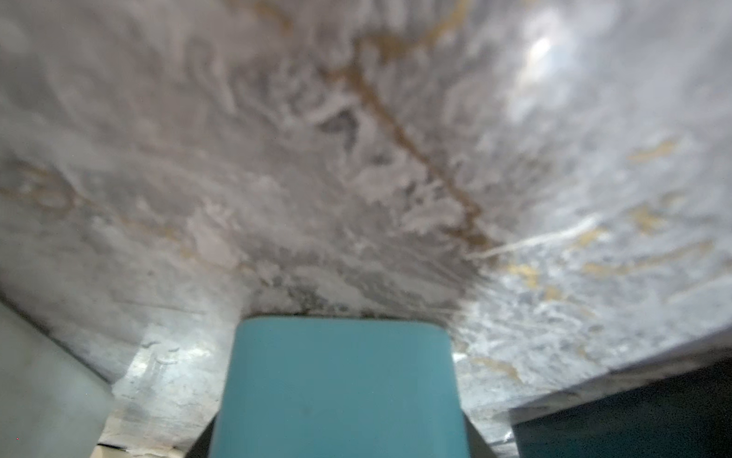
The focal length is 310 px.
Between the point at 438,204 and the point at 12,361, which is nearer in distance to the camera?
the point at 438,204

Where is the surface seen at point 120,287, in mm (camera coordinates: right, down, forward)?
(-50, 11, 60)

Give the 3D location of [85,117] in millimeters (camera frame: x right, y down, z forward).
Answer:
(-31, -12, 32)

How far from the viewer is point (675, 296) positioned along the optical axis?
57 millimetres

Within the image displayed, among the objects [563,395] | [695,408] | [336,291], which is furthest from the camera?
[563,395]

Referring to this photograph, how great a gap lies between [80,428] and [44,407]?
2.3 cm

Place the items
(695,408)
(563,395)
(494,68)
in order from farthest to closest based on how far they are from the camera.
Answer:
(563,395), (695,408), (494,68)

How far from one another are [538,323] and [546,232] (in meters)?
0.029

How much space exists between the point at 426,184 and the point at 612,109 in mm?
19

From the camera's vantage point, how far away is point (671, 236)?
4.6 centimetres

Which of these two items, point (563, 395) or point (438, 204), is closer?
point (438, 204)

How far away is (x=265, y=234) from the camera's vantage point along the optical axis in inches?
1.84

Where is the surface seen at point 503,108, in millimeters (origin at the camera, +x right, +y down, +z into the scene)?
(14, -11, 32)

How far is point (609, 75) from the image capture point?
0.030 meters

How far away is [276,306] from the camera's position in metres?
0.065

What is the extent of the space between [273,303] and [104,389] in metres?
0.096

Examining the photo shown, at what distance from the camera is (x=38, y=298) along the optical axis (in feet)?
0.210

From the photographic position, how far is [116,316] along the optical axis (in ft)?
0.230

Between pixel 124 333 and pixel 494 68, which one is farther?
pixel 124 333

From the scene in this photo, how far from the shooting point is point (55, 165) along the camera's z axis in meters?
0.037

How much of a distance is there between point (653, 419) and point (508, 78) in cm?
10.3

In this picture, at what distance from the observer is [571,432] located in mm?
111

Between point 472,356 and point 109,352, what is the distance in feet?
0.341
